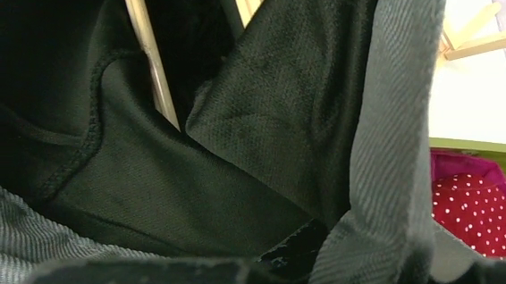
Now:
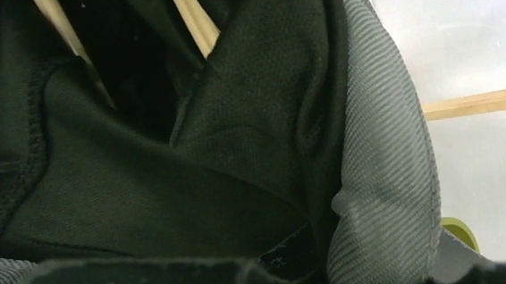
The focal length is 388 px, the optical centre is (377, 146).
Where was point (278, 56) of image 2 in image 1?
moved
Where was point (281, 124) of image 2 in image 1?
moved
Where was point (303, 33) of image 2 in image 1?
moved
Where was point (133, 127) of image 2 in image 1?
moved
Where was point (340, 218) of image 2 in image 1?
on the gripper
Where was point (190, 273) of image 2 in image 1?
on the gripper
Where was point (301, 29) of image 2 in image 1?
moved
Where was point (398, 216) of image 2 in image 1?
moved
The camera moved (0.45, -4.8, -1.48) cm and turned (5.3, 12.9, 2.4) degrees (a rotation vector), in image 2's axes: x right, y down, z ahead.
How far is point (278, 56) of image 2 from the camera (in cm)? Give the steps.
Match in image 1: it moved, so can't triangulate
Depth ≈ 7.4 cm
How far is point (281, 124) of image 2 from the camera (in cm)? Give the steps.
Match in image 1: it moved, so can't triangulate
Depth ≈ 7.8 cm
